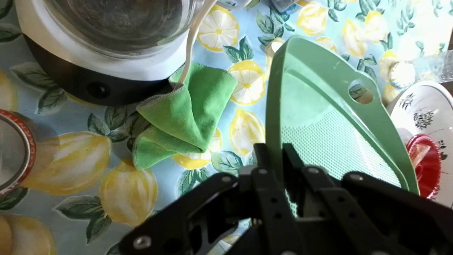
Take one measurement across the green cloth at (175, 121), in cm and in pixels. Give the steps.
Physical size ≈ 14.9 cm
Opposite edges: (156, 163), (201, 64)
Size in the image = √((201 - 156)² + (163 - 64)²) = 109 px
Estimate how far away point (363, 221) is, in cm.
8.5
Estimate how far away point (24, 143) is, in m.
0.16
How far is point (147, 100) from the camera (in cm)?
30.3
